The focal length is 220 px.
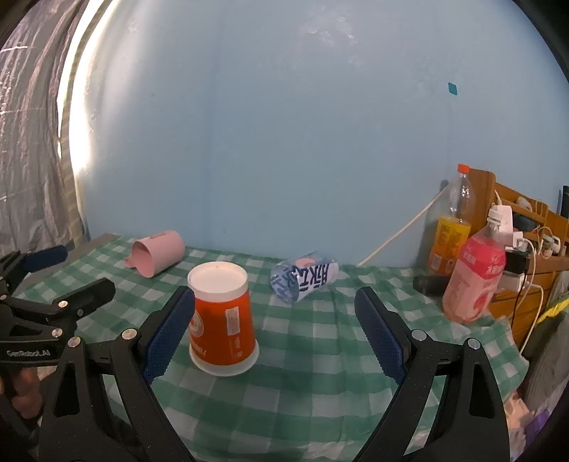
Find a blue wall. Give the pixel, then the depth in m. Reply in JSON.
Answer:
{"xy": [284, 141], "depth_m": 0.430}

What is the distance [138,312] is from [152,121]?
1.471 ft

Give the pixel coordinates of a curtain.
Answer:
(25, 141)

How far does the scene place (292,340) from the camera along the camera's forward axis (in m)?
0.26

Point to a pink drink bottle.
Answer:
[475, 284]

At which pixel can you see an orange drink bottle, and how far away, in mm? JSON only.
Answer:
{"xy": [448, 234], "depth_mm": 360}

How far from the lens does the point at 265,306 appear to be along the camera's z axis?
0.33 m

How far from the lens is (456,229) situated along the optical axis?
13.51 inches

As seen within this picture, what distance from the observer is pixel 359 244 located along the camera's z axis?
477mm

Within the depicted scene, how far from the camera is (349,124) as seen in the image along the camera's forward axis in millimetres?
401

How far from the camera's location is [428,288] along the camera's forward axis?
35.0 centimetres

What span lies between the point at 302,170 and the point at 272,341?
333 mm

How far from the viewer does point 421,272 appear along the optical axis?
1.468 ft

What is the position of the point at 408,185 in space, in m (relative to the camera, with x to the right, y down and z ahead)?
(0.299, -0.101, 0.422)

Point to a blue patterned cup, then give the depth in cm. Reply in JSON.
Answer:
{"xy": [304, 279], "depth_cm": 32.0}

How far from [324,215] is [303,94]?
0.27m

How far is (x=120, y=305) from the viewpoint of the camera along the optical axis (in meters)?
0.27

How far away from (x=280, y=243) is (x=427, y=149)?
1.360ft

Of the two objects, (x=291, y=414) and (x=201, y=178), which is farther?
(x=201, y=178)

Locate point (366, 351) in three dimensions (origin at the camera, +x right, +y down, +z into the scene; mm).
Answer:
(119, 159, 238)

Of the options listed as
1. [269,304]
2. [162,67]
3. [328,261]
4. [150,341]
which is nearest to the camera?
[150,341]

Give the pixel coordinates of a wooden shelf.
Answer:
(483, 188)

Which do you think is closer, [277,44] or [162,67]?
[277,44]
